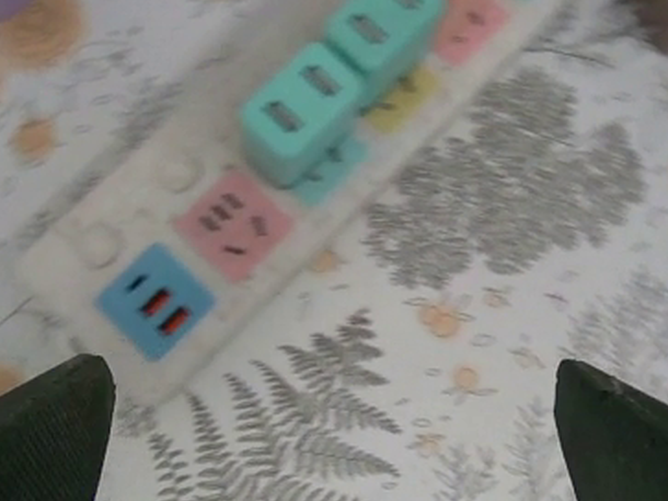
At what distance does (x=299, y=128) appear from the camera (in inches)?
9.55

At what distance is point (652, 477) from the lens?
103 mm

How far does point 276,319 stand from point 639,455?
211 mm

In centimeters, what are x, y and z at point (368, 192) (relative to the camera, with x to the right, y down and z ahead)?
(1.4, -2.3, 28.7)

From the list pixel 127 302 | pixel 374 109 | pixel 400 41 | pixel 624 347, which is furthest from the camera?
pixel 624 347

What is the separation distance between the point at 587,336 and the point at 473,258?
0.060 m

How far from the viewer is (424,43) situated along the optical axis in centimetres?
27.2

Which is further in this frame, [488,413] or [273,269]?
[488,413]

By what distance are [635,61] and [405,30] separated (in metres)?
0.146

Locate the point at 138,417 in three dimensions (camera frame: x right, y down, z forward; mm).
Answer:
(-81, 69, 295)

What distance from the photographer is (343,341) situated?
30.7 centimetres

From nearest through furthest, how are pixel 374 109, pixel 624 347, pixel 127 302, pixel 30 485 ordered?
pixel 30 485 → pixel 127 302 → pixel 374 109 → pixel 624 347

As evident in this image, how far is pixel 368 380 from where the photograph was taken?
305mm

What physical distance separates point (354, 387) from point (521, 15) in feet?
0.560

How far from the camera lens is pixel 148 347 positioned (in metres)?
0.270

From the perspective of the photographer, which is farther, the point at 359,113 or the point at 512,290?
the point at 512,290

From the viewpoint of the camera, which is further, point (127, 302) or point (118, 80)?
point (118, 80)

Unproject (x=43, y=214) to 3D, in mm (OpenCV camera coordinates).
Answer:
(-124, -15, 306)

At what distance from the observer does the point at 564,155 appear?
328 mm

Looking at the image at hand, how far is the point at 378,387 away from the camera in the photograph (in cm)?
30.5

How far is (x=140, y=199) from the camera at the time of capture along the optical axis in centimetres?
27.9

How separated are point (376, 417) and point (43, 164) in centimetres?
17.9

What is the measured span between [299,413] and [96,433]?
170 mm
